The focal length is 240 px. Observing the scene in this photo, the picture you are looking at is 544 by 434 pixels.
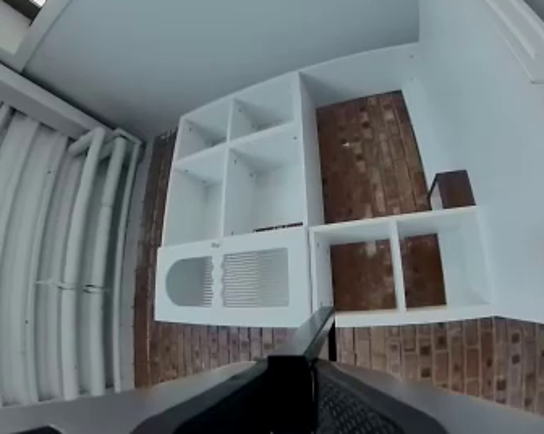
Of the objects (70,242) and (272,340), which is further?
(70,242)

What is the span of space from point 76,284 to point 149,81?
119.5 cm

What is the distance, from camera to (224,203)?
0.906 meters

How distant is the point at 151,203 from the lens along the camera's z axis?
5.264ft

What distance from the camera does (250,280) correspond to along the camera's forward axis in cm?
75.6

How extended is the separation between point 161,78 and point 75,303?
131.7cm

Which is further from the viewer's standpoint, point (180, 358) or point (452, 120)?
point (180, 358)

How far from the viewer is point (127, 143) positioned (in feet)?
5.147

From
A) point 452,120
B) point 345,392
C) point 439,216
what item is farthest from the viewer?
point 452,120

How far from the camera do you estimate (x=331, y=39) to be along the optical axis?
1.016 m

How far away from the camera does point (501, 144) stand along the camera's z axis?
1.291 ft

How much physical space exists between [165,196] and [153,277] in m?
0.521

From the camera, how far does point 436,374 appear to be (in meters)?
0.661

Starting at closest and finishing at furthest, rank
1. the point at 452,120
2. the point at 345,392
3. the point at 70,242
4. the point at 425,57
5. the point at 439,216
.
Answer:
1. the point at 345,392
2. the point at 439,216
3. the point at 452,120
4. the point at 425,57
5. the point at 70,242

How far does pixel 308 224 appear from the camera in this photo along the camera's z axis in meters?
0.743

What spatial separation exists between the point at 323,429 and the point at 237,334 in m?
1.092

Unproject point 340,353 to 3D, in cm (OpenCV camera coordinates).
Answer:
(26.2, 53.1, 83.5)

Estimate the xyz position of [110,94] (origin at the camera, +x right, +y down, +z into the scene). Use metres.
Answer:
(-1.031, -0.788, 1.361)

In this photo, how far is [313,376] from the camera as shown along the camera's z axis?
3.63 inches

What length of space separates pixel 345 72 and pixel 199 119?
28.99 inches

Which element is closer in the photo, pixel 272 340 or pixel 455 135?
pixel 455 135

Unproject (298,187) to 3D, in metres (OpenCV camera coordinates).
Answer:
(0.116, -0.133, 1.063)

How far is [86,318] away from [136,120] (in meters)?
1.338
